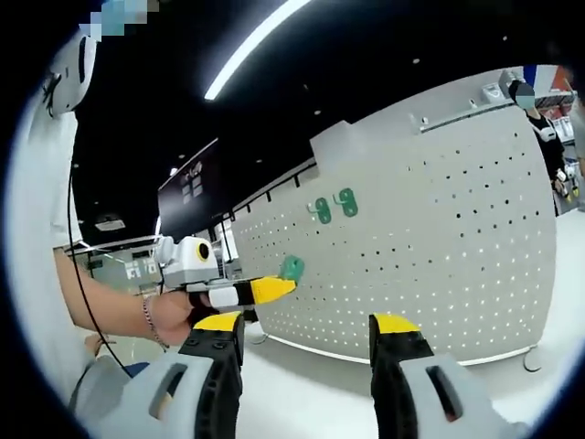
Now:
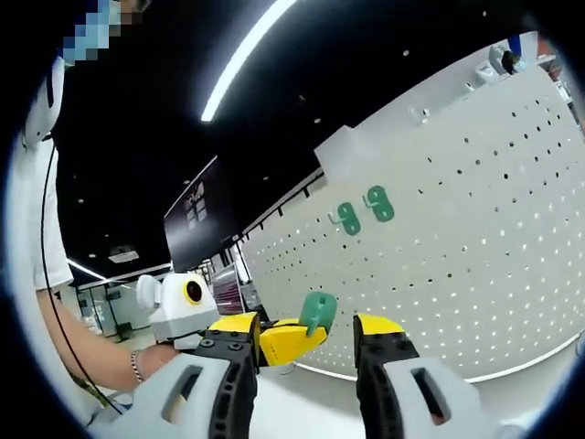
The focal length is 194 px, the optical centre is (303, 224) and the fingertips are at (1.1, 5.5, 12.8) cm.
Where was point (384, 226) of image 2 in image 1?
[349, 219]
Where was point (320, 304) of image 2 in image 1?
[293, 265]
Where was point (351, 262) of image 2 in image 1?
[322, 246]
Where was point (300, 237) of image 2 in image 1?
[283, 220]
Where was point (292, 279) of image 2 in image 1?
[273, 256]
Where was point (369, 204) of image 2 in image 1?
[339, 201]
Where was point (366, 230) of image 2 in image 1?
[335, 221]
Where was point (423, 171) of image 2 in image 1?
[397, 178]
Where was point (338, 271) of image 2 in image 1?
[311, 251]
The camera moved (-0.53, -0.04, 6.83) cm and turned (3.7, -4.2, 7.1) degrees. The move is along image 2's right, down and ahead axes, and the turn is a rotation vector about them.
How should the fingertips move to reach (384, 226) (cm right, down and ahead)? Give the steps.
Same point in image 1: (349, 219)
Lens distortion: too large to triangulate
Depth by eye ≈ 22.4 cm
Right of the camera ≈ 10.0 cm
Down from the camera ≈ 0.2 cm
From the fingertips = (right, down, depth) - fingertips = (10.0, 0.2, 22.4) - (1.1, 5.5, 12.8) = (8.9, -5.3, 9.6) cm
Between the fingers? no
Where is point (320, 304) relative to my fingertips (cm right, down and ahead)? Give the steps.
Same point in image 1: (293, 265)
Lens distortion: too large to triangulate
Depth by eye ≈ 12.8 cm
Right of the camera ≈ 1.2 cm
Down from the camera ≈ 5.7 cm
From the fingertips = (right, down, depth) - fingertips = (1.2, 5.7, 12.8) - (1.1, 5.5, 12.8) = (0.1, 0.2, 0.0) cm
Between the fingers? yes
